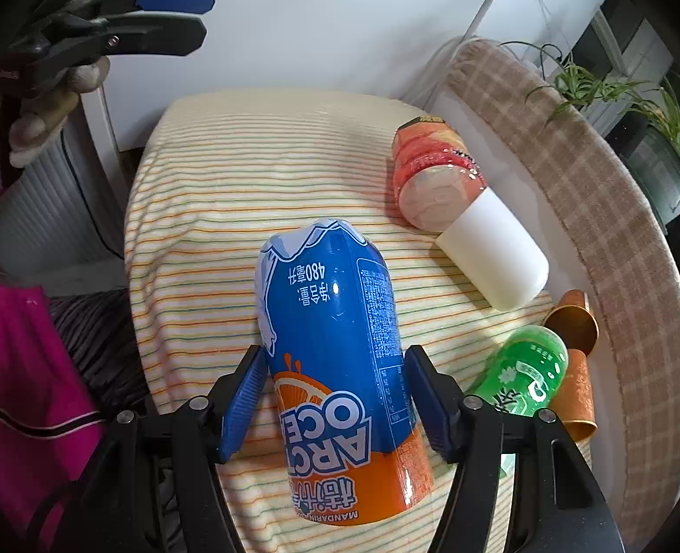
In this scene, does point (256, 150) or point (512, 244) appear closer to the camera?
point (512, 244)

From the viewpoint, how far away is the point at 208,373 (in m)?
0.14

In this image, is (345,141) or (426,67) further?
(426,67)

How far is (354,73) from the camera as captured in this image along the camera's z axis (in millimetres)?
370

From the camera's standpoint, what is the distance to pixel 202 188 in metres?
0.19

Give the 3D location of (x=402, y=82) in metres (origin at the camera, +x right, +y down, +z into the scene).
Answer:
(0.119, -0.365, 0.402)

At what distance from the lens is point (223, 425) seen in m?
0.07

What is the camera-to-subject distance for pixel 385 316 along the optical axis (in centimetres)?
10.3

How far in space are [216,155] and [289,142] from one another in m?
0.08

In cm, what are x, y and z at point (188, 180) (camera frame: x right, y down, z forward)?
(-12.9, -8.2, 19.3)

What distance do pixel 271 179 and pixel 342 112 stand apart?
0.579 feet

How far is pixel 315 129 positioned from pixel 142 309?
0.25 meters

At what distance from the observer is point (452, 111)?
400 millimetres

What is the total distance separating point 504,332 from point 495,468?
0.695 feet

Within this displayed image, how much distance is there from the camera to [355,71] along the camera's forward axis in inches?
14.43

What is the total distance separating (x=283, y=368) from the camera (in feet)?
0.31

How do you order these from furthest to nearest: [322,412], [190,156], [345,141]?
[345,141]
[190,156]
[322,412]

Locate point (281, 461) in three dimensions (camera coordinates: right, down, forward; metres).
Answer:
(-0.033, 0.105, 0.125)

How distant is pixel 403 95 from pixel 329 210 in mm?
390

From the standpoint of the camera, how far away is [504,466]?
0.10 m

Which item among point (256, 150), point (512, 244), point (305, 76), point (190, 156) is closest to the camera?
point (512, 244)

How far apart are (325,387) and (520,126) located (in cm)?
42.2

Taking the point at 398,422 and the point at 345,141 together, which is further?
the point at 345,141
